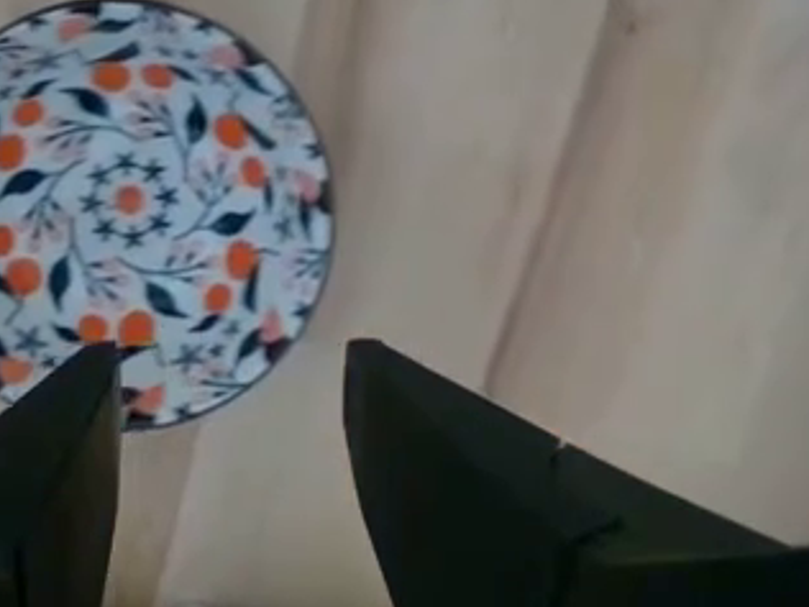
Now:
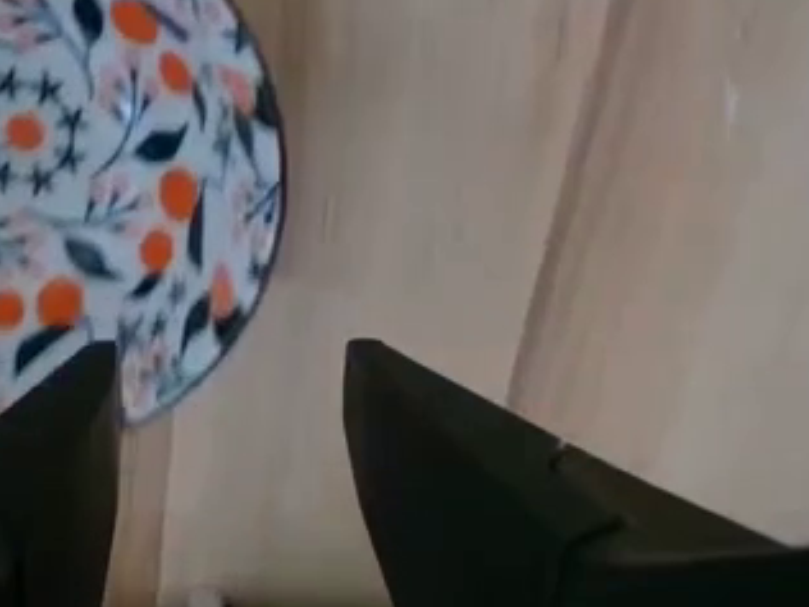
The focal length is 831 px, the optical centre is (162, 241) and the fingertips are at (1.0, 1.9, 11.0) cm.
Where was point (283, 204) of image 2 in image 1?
[328, 267]
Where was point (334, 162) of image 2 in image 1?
[354, 255]
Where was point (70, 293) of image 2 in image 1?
[145, 323]
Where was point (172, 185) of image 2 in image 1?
[236, 252]
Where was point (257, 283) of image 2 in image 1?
[301, 320]
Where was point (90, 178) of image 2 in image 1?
[173, 240]
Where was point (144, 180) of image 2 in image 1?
[215, 247]
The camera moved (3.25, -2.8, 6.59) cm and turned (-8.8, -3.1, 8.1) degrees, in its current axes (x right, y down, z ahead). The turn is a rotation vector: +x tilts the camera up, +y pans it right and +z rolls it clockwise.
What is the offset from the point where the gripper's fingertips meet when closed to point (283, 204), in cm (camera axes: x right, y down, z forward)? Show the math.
Same point in image 1: (328, 267)
Lens distortion: small
With the camera's turn undone = (328, 267) rotated by (8.8, 3.1, -8.1) degrees = (370, 111)
Parallax in y = 111 - 204 = -93 px
Pixels from centre = 111 - 241 = -130 px
Depth = (focal length · move down - pixels from centre · move ahead) / parallax = (831 · (-2.8) - (-130) · 6.59) / (-93) = (-2326.8 - (-856.7)) / (-93) = -1470.1 / (-93) = 15.8 cm
Right of the camera = (x - centre x) · depth / focal length = (283 - 162) · 15.8 / 831 = 2.3 cm
Down from the camera = (y - centre y) · depth / focal length = (204 - 241) · 15.8 / 831 = -0.7 cm
From the fingertips = (right, down, depth) - fingertips = (2.3, -0.7, 15.8) - (1.0, 1.9, 11.0) = (1.3, -2.6, 4.8) cm
Between the fingers? no
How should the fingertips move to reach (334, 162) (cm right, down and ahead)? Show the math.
Same point in image 1: (354, 255)
Lens distortion: small
With the camera's turn undone = (354, 255) rotated by (8.8, 3.1, -8.1) degrees = (395, 95)
Parallax in y = 95 - 162 = -67 px
Pixels from centre = 95 - 241 = -146 px
Depth = (focal length · move down - pixels from centre · move ahead) / parallax = (831 · (-2.8) - (-146) · 6.59) / (-67) = (-2326.8 - (-962.14)) / (-67) = -1364.66 / (-67) = 20.4 cm
Right of the camera = (x - centre x) · depth / focal length = (334 - 162) · 20.4 / 831 = 4.2 cm
Down from the camera = (y - centre y) · depth / focal length = (162 - 241) · 20.4 / 831 = -1.9 cm
From the fingertips = (right, down, depth) - fingertips = (4.2, -1.9, 20.4) - (1.0, 1.9, 11.0) = (3.2, -3.8, 9.4) cm
Between the fingers? no
